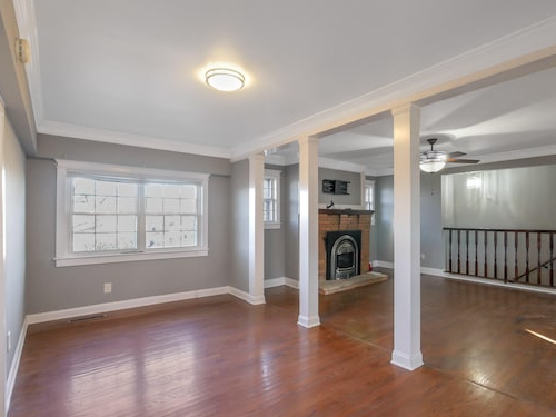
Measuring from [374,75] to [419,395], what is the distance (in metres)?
2.55

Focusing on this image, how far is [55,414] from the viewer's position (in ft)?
7.43

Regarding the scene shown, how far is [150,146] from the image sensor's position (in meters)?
4.85

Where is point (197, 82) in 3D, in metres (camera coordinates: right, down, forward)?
(-0.70, -1.10, 2.88)

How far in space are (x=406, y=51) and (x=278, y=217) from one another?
439cm

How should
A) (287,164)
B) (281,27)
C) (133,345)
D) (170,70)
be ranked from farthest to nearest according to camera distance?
(287,164), (133,345), (170,70), (281,27)

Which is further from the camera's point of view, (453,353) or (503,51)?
(453,353)

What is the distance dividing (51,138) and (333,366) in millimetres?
4276

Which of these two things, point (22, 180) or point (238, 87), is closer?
point (238, 87)

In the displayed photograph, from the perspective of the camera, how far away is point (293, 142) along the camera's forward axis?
421 cm

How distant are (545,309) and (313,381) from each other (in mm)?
3938

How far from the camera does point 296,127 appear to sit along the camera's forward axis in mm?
4022

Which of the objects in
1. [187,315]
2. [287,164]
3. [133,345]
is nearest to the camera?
[133,345]

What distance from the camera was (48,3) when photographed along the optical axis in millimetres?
1878

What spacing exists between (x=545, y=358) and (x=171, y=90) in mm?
4315

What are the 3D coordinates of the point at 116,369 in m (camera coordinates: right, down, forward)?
(-1.42, 1.43, 2.90)

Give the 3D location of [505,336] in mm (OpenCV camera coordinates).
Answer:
(2553, 1434, 3394)

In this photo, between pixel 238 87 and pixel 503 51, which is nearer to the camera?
pixel 503 51

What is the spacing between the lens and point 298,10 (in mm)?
1866

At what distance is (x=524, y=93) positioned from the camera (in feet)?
9.71

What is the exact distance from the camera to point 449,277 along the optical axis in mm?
6621

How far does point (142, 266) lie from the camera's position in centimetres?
484

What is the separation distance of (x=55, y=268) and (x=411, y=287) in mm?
4281
